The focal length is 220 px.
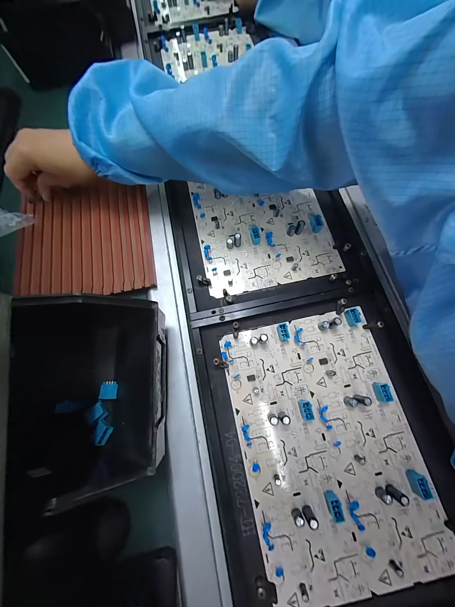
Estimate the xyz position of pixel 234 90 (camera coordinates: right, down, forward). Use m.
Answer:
(0.006, -0.191, 0.198)

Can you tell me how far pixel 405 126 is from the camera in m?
0.16

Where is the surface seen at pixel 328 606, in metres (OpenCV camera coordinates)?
(0.093, 0.280, 0.206)

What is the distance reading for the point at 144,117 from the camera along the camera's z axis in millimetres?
230

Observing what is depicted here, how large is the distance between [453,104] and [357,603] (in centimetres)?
40.5

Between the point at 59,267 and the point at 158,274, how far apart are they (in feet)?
0.42

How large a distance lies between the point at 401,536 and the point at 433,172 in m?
0.33

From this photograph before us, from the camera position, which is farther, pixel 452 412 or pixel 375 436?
pixel 375 436

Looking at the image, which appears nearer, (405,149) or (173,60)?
(405,149)

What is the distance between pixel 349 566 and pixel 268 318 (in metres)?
0.26

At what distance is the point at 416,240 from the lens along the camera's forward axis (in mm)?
204

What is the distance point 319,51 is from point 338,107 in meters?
0.04

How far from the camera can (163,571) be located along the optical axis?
0.21 m

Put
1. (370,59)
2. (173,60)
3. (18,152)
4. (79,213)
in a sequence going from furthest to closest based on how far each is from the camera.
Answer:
(173,60) > (79,213) > (18,152) > (370,59)

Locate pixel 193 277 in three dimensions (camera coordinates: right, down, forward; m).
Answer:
(-0.048, -0.037, 0.311)

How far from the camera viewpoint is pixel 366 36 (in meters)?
0.15

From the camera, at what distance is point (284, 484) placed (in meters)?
0.24

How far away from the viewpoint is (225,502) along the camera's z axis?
234mm

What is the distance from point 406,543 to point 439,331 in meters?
0.21

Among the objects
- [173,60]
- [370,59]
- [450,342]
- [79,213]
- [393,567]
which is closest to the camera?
[370,59]

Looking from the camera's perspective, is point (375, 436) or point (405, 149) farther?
point (375, 436)

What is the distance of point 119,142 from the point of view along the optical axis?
249 mm

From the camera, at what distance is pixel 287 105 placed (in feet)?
0.62
